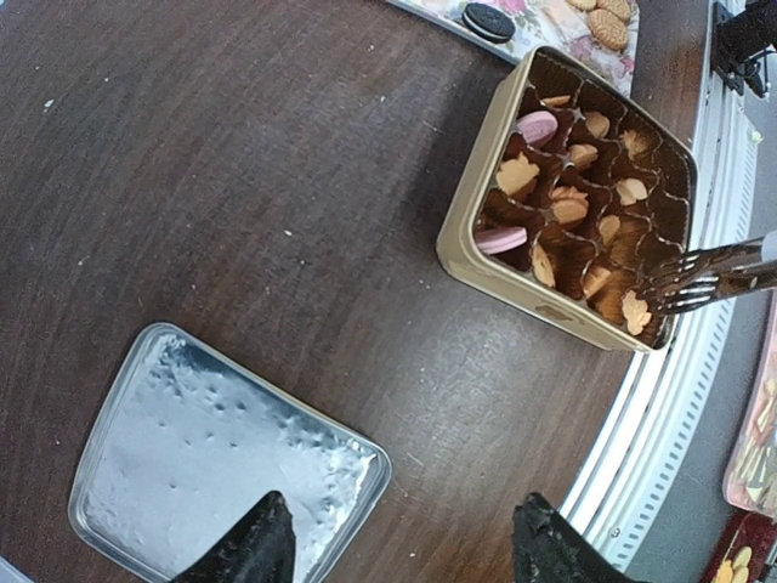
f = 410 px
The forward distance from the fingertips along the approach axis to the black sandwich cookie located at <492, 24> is 27 cm.
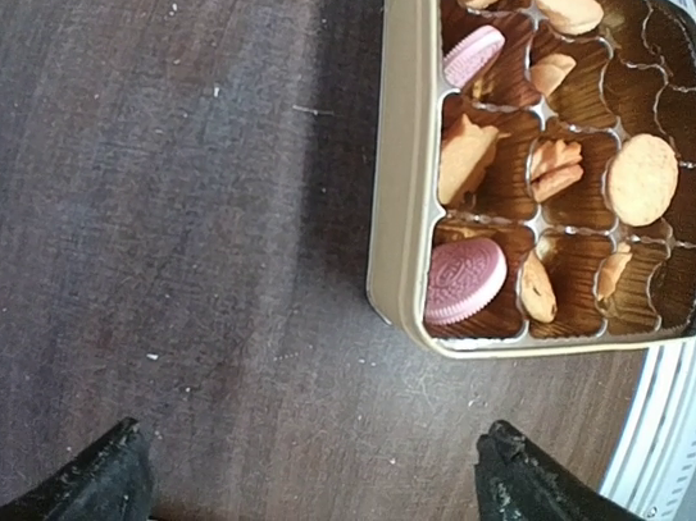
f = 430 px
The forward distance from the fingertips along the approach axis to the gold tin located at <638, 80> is 12 cm.
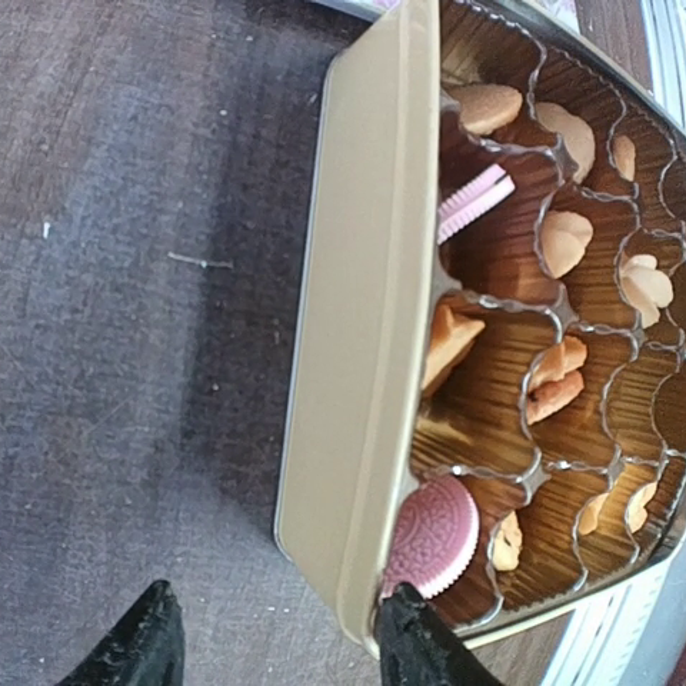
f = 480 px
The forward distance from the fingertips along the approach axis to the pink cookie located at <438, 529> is 3 cm.
